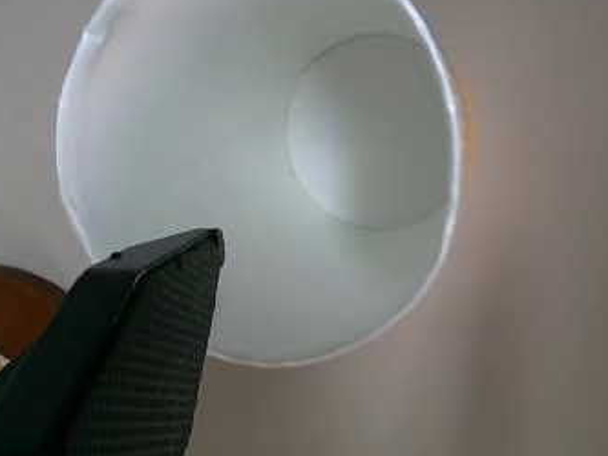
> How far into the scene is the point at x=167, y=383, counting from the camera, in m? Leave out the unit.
0.084
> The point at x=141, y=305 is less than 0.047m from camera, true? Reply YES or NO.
NO.
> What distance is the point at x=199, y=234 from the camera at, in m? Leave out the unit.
0.102
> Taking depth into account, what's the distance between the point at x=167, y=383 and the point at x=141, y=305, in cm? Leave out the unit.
1.3
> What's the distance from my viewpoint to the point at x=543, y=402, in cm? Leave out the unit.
19.3
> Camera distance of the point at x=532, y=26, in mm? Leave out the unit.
177
